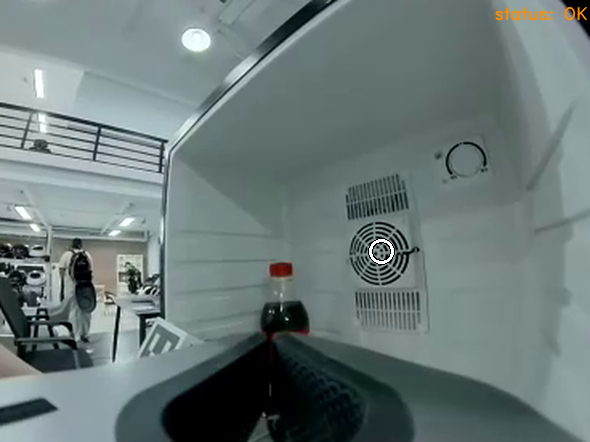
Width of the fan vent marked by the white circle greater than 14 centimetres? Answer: no
